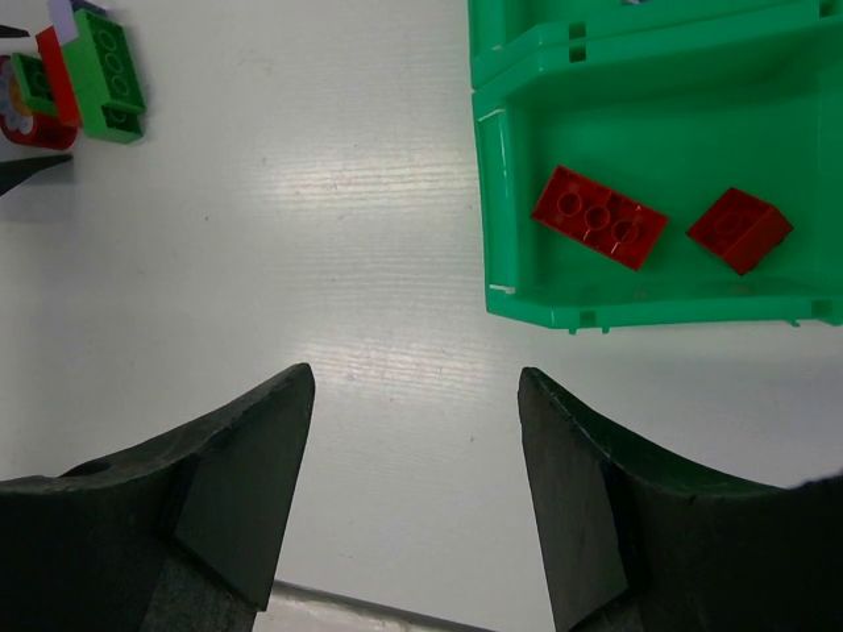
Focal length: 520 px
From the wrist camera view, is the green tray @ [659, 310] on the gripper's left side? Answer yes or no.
no
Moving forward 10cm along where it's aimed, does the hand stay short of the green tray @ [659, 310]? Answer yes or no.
no
